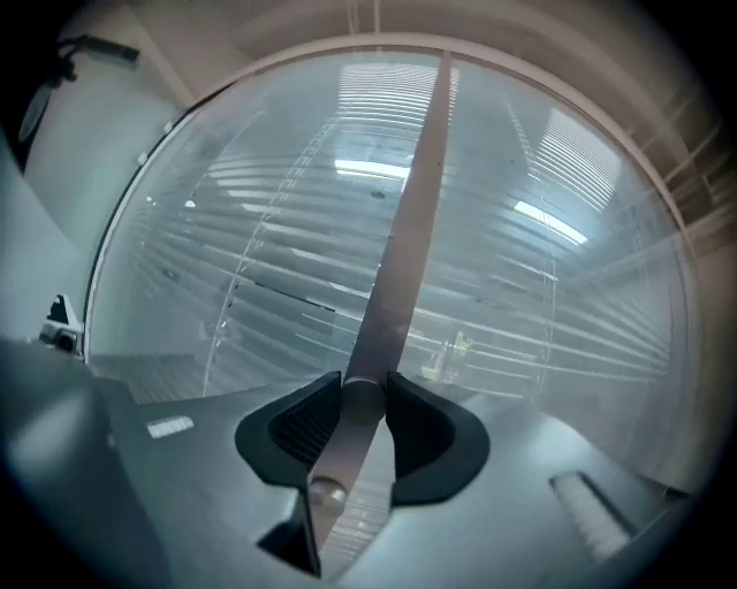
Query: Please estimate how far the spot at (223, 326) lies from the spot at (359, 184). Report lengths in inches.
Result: Somewhere around 9.1 inches.
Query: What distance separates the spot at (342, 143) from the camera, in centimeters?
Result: Depth: 21.0 centimeters.
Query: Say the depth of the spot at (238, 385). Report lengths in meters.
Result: Depth: 0.148 meters.
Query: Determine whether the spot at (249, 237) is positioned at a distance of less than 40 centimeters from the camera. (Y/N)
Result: Y
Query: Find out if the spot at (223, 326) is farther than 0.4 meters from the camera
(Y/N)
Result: N
